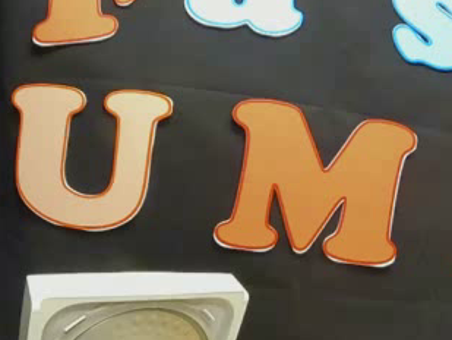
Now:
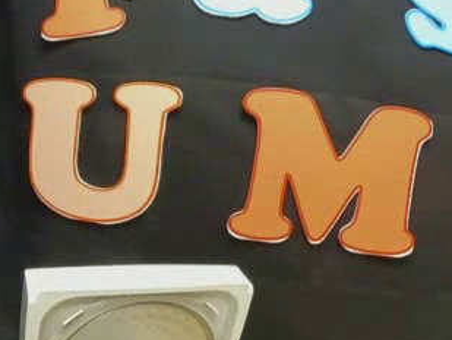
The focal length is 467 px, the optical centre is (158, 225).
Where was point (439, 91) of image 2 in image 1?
[424, 105]
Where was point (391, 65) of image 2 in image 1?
[378, 78]
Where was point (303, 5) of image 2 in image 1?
[294, 17]
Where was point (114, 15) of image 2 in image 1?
[107, 22]
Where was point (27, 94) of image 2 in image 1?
[16, 99]
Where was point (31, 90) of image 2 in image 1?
[21, 94]
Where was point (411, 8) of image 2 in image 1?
[399, 23]
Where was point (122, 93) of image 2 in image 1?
[112, 100]
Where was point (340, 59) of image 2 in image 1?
[328, 72]
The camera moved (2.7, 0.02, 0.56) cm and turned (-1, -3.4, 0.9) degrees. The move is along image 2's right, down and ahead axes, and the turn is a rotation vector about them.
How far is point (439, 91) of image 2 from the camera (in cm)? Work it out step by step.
In image 1: (424, 105)
Lens distortion: too large to triangulate
Depth ≈ 73.7 cm
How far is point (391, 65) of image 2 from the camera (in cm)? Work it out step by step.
In image 1: (378, 78)
Lens distortion: too large to triangulate
Depth ≈ 74.9 cm
